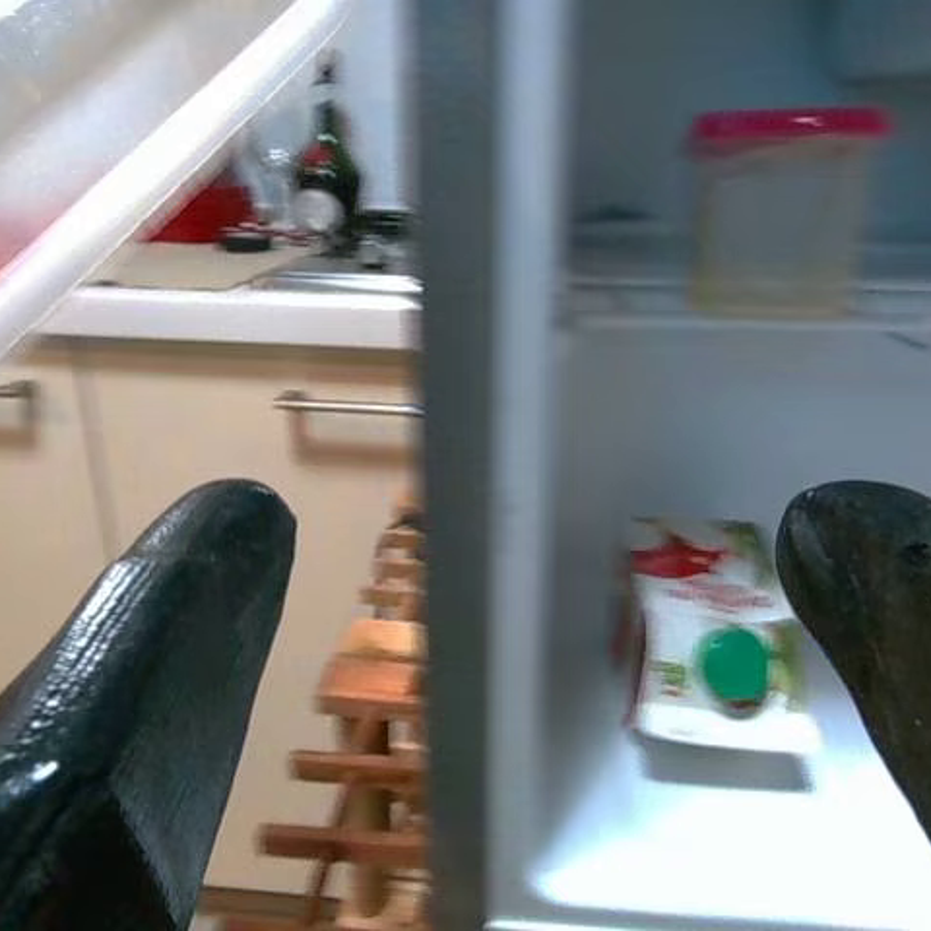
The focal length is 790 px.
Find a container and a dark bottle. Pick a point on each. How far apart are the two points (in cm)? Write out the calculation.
Container: pixel (782, 173), depth ≈ 29.1 cm
Dark bottle: pixel (326, 179), depth ≈ 103.1 cm
Difference in the image plane ≈ 40.4 cm
Depth difference = 103.1 - 29.1 = 74.0 cm
Straight-line distance = sqrt(difference in the image plane^2 + depth difference^2) = sqrt(40.4^2 + 74.0^2) = 84.3 cm
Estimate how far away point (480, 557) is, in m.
0.250
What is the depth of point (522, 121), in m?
0.207
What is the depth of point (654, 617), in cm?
34.9
